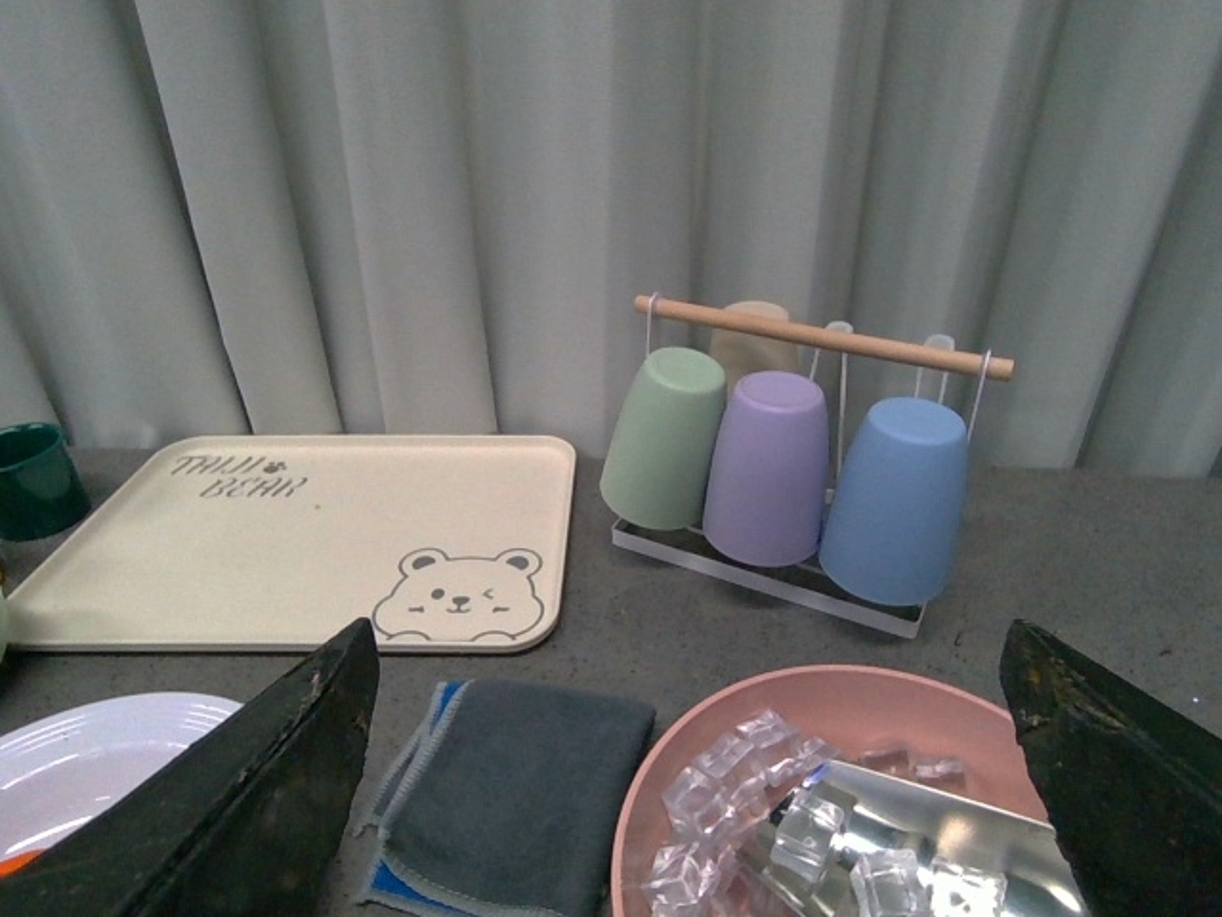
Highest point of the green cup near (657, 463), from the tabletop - 162 mm.
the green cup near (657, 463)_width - 68 mm.
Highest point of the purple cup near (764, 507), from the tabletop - 164 mm.
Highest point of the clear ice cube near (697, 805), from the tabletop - 82 mm.
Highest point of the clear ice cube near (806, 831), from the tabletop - 88 mm.
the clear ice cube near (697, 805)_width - 23 mm.
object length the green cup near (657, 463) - 123 mm.
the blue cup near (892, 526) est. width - 69 mm.
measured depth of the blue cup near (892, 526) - 427 mm.
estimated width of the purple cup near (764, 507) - 69 mm.
